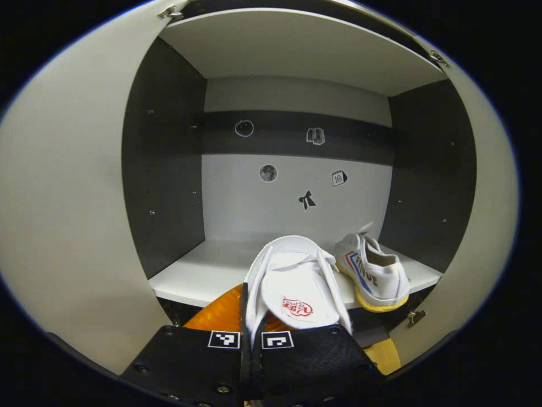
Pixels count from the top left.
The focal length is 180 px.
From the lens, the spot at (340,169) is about 0.407 m away.
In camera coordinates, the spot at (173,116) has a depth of 0.243 m.
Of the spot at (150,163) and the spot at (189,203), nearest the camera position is the spot at (150,163).
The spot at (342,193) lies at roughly 0.427 m from the camera.
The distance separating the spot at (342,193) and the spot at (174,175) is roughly 0.381 m.
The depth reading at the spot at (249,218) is 0.459 m.
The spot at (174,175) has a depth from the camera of 0.288 m.
